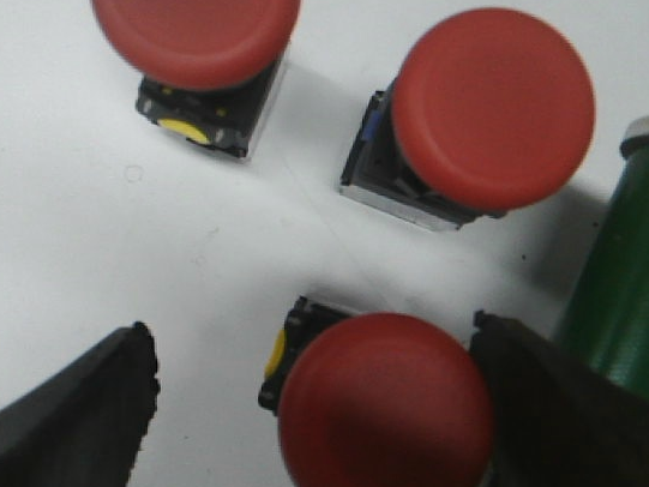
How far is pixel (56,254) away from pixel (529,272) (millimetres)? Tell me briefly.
They're about 144 millimeters apart.
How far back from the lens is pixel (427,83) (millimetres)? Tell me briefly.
It's roughly 108 millimeters from the lens.
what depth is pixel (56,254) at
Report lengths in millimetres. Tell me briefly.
Roughly 172 millimeters.
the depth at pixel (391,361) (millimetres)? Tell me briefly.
Estimated at 105 millimeters.
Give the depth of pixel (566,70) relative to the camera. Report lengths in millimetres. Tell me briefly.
Approximately 111 millimeters.
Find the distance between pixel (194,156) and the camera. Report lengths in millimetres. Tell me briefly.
Looks like 178 millimeters.
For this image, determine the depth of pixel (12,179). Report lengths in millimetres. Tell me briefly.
Maybe 172 millimeters.
